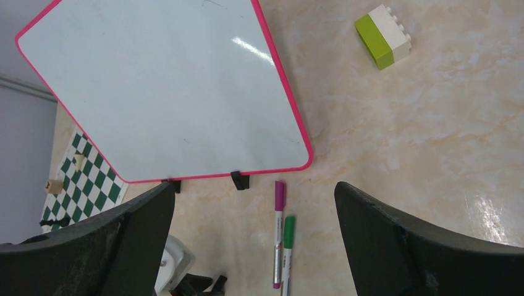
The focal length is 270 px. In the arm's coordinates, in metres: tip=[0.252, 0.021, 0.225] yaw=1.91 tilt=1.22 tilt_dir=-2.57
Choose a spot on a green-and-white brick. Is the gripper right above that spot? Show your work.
Green-and-white brick: at (384, 39)
Going straight down, the gripper lands at: (350, 208)
Gap right in the picture: about 0.067 m
Gap up in the picture: about 0.192 m
Picture right, in the arm's axes = (cos(yaw), sin(yaw)) = (cos(1.91), sin(1.91)) = (-0.333, 0.943)
Picture up, in the arm's axes = (-sin(yaw), cos(yaw)) = (-0.943, -0.333)
Move = gap right * picture right + gap up * picture up = 0.067 * (-0.333, 0.943) + 0.192 * (-0.943, -0.333) = (-0.203, -0.001) m
New position = tip + move = (0.252, 0.021) + (-0.203, -0.001) = (0.049, 0.020) m
Length of the move = sqrt((-0.203)^2 + (-0.001)^2) = 0.203 m
Lined up (within 0.02 m)? 0.203 >= 0.02, so no
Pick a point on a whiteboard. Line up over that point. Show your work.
Whiteboard: at (160, 72)
Going straight down, the gripper lands at: (350, 208)
Gap right in the picture: about -0.182 m
Gap up in the picture: about 0.165 m
Picture right, in the arm's axes = (cos(yaw), sin(yaw)) = (cos(1.91), sin(1.91)) = (-0.333, 0.943)
Picture up, in the arm's axes = (-sin(yaw), cos(yaw)) = (-0.943, -0.333)
Move = gap right * picture right + gap up * picture up = -0.182 * (-0.333, 0.943) + 0.165 * (-0.943, -0.333) = (-0.095, -0.227) m
New position = tip + move = (0.252, 0.021) + (-0.095, -0.227) = (0.157, -0.206) m
Length of the move = sqrt((-0.095)^2 + (-0.227)^2) = 0.246 m
Lined up before the move (within 0.02 m)? 0.246 >= 0.02, so no
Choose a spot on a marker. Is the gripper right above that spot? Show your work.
Marker: at (278, 184)
Going straight down, the gripper lands at: (350, 208)
Gap right in the picture: about -0.092 m
Gap up in the picture: about 0.034 m
Picture right, in the arm's axes = (cos(yaw), sin(yaw)) = (cos(1.91), sin(1.91)) = (-0.333, 0.943)
Picture up, in the arm's axes = (-sin(yaw), cos(yaw)) = (-0.943, -0.333)
Move = gap right * picture right + gap up * picture up = -0.092 * (-0.333, 0.943) + 0.034 * (-0.943, -0.333) = (-0.001, -0.098) m
New position = tip + move = (0.252, 0.021) + (-0.001, -0.098) = (0.251, -0.077) m
Length of the move = sqrt((-0.001)^2 + (-0.098)^2) = 0.098 m
Lined up (within 0.02 m)? 0.098 >= 0.02, so no
